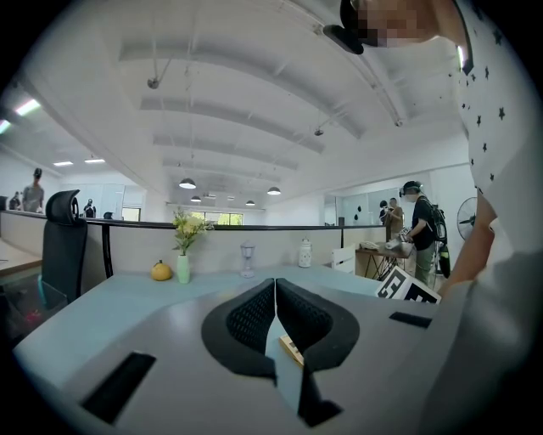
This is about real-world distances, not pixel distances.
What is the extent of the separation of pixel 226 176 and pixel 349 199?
17.792 ft

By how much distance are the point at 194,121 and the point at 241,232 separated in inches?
146.72

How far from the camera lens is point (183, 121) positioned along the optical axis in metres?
2.53

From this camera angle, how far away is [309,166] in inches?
189.69

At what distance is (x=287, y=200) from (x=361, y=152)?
11.372ft

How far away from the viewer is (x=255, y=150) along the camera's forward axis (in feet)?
13.91

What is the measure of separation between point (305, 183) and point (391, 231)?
353.1cm

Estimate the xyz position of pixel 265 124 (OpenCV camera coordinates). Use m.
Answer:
(-0.185, -2.541, 3.100)

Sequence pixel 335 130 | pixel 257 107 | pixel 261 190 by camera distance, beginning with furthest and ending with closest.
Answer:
1. pixel 261 190
2. pixel 335 130
3. pixel 257 107

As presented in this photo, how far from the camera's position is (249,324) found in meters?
0.07

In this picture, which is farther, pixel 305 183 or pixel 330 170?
pixel 305 183

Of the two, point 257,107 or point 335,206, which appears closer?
point 257,107

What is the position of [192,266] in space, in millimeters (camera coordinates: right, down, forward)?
(-427, 266, 591)

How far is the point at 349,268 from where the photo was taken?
969 mm

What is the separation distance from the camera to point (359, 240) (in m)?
1.42

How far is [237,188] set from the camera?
5.85 m

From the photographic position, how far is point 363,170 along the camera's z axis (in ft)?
10.08

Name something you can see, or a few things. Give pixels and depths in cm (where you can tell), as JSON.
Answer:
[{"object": "yellow fruit", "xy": [161, 270], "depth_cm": 44.7}, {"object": "small lamp", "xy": [246, 258], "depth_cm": 63.8}, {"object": "calculator", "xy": [290, 347]}, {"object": "white jar", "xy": [305, 253], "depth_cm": 79.3}, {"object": "black office chair", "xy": [64, 245]}]
